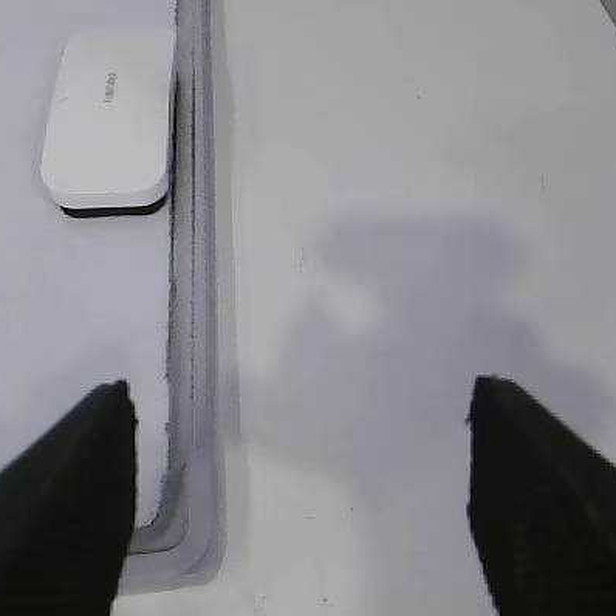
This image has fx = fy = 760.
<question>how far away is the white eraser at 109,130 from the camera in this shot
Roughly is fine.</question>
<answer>0.38 metres</answer>
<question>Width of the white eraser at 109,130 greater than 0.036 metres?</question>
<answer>yes</answer>
